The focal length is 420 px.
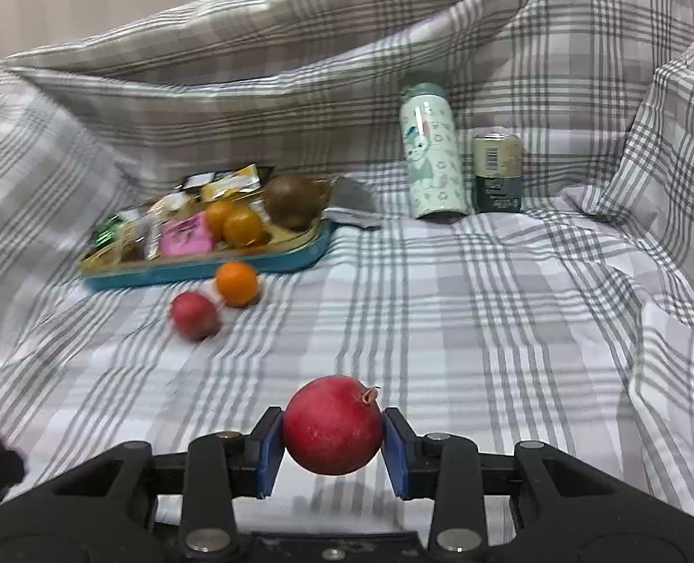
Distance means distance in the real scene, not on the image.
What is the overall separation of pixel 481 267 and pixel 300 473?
24.7 cm

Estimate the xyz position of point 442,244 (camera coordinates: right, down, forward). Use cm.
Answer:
(9.3, -3.7, 41.2)

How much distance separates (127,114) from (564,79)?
56.6 cm

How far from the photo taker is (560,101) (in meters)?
0.42

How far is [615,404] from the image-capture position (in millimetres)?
222

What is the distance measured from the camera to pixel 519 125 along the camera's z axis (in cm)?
46.2

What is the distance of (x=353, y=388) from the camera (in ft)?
0.43

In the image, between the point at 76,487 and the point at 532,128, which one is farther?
the point at 532,128

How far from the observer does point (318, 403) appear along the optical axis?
12.4cm

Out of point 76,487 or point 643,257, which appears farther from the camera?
point 643,257

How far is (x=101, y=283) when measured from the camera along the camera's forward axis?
43.1cm

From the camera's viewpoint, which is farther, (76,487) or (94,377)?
(94,377)

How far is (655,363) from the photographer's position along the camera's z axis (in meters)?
0.21

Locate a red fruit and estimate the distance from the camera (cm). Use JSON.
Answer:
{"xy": [332, 425], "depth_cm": 11.9}

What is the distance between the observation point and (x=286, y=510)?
190 mm

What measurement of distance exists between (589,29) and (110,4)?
0.63m

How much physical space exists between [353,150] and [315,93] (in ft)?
0.33

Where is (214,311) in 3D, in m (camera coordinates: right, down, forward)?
(-0.107, 0.023, 0.335)
